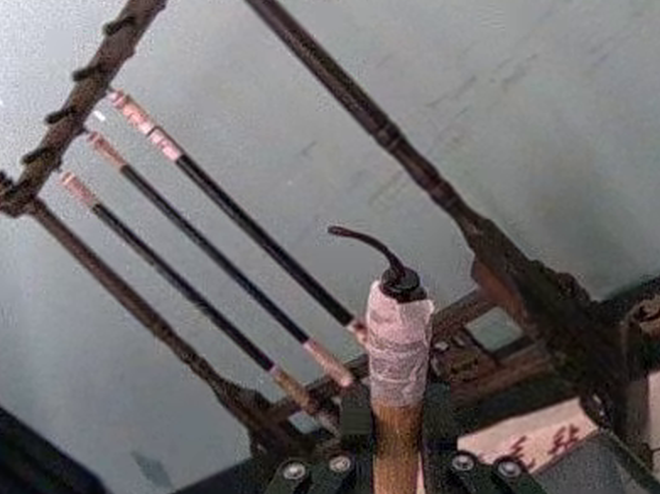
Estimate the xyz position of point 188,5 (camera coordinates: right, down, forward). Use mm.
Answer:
(-99, -169, 457)

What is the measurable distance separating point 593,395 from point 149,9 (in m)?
0.297

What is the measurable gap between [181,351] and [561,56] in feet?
1.057

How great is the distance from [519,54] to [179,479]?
0.756 meters

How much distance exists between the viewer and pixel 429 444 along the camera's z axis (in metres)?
0.148

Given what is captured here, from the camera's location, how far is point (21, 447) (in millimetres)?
997

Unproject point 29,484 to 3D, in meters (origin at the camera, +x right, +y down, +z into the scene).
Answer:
(-0.424, 0.335, 0.990)

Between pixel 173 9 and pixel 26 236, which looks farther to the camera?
pixel 26 236

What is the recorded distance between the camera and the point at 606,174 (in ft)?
1.336

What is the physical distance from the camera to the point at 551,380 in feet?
1.415

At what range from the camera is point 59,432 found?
3.217ft

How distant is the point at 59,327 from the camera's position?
31.71 inches

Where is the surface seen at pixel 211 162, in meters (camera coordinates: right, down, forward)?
(-0.095, -0.069, 0.541)

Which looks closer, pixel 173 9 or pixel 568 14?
pixel 568 14

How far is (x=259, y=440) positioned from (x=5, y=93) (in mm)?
376

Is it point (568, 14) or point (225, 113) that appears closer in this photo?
point (568, 14)

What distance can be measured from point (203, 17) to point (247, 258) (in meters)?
0.219

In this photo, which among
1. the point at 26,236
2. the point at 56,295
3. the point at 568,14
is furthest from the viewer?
the point at 56,295

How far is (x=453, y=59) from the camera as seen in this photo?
402 millimetres

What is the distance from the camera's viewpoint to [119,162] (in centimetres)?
39.4

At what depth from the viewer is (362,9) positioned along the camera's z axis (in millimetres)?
406

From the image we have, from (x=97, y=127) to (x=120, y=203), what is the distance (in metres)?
0.088

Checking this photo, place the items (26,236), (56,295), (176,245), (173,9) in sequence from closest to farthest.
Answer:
1. (173,9)
2. (176,245)
3. (26,236)
4. (56,295)
